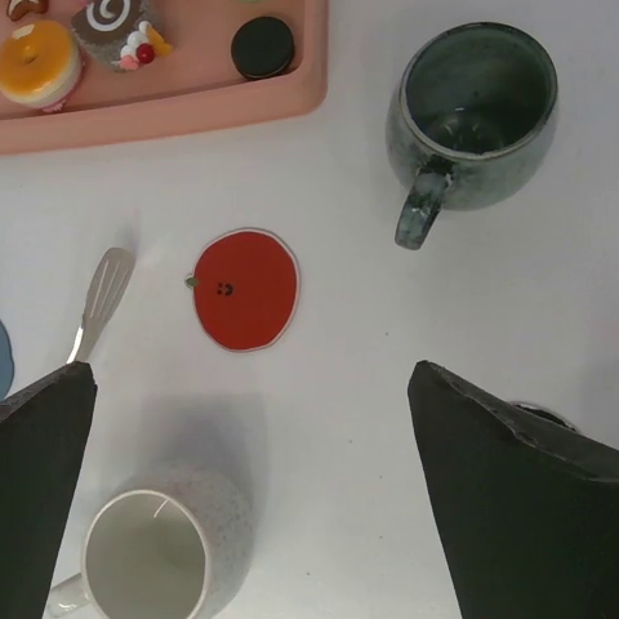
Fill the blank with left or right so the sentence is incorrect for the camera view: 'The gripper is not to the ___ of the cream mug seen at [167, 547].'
right
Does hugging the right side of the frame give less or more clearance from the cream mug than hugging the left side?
more
